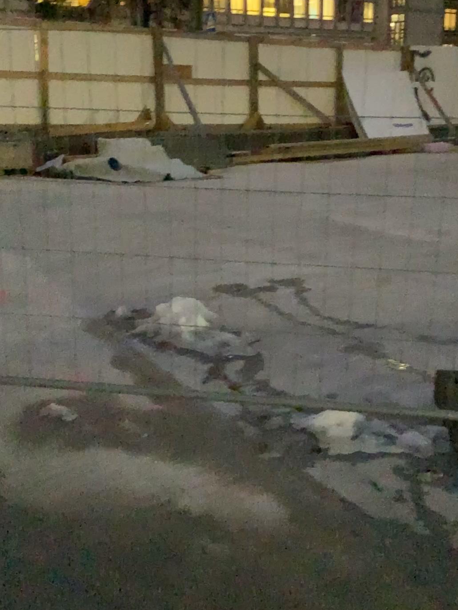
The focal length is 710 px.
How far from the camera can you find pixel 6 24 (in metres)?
2.70

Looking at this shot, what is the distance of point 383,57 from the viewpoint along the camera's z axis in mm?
2515

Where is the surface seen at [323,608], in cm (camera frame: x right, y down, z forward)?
(27, 88, 209)

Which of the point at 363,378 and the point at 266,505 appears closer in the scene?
the point at 266,505

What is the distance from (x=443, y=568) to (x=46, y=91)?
223 centimetres

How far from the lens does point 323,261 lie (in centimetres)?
275

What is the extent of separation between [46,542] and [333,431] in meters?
1.25

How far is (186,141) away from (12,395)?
1496 mm

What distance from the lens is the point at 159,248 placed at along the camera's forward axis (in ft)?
9.54

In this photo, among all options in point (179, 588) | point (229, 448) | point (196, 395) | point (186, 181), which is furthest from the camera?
point (196, 395)

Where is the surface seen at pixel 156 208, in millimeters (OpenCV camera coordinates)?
(-294, -391, 2845)

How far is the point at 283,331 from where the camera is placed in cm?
417

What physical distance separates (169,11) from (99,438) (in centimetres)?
174

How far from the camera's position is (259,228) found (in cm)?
278

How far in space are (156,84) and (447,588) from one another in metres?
2.02

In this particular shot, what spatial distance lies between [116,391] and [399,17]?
2097 mm

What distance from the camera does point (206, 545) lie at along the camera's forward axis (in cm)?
236

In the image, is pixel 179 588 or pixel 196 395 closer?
pixel 179 588

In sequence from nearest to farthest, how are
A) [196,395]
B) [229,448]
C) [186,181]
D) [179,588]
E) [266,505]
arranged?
1. [179,588]
2. [266,505]
3. [186,181]
4. [229,448]
5. [196,395]

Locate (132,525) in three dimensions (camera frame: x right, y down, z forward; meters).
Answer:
(-0.32, 0.75, 2.45)

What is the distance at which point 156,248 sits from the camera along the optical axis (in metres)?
2.91

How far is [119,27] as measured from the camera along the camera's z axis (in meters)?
2.65
